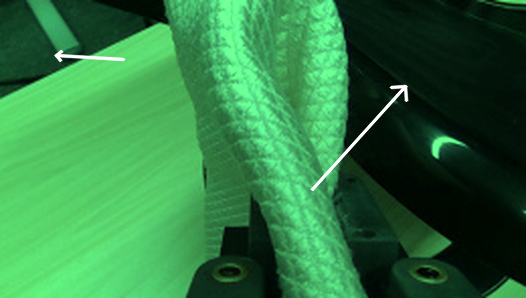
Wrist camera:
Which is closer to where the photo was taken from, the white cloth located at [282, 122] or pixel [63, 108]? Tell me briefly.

Should be the white cloth located at [282, 122].

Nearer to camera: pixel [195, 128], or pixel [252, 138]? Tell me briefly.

The nearer one is pixel [252, 138].

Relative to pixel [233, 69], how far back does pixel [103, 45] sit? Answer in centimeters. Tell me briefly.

It's 131.7 centimeters farther away.

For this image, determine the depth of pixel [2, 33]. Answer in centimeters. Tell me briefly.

145.7 centimeters, roughly.

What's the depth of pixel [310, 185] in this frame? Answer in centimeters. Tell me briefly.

Somewhere near 8.0 centimeters.

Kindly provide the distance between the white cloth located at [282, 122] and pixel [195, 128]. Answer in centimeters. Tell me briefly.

roughly 31.9 centimeters

